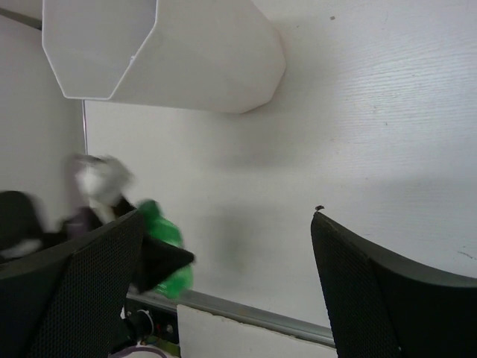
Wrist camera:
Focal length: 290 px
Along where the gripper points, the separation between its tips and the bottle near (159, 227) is 12 cm.
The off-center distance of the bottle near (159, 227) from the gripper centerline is 10 cm to the left.
